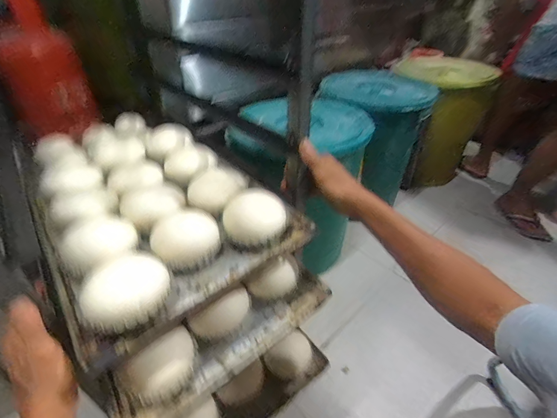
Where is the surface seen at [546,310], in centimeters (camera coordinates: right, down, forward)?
(27.5, 10.4, 31.0)

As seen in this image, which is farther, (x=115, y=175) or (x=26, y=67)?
(x=26, y=67)

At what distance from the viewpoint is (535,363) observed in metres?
0.29

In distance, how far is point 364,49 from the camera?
1.25 m

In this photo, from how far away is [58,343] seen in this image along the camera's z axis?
0.32 metres

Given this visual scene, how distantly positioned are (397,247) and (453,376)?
663 millimetres

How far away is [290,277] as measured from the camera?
0.48m

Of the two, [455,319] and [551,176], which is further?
[551,176]

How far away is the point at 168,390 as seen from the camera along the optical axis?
14.18 inches

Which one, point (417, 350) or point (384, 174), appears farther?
point (384, 174)

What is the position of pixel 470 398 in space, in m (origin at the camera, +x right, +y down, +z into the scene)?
(0.508, 0.503, 0.800)

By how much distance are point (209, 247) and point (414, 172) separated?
1.42 meters

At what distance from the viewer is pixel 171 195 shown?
0.49 m

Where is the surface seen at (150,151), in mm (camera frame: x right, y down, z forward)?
(-258, -116, 610)

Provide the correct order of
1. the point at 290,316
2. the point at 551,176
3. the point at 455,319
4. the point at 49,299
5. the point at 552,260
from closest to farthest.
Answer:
the point at 49,299, the point at 455,319, the point at 290,316, the point at 552,260, the point at 551,176

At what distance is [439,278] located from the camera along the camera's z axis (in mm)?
393

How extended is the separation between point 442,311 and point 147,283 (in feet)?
1.23

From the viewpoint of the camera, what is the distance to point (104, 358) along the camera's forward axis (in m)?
0.34

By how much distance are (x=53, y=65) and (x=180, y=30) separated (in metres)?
0.70

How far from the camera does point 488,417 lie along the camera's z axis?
2.534 feet

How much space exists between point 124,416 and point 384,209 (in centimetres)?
41.7

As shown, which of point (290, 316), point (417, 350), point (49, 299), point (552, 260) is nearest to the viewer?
point (49, 299)

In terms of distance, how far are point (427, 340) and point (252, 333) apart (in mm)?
686
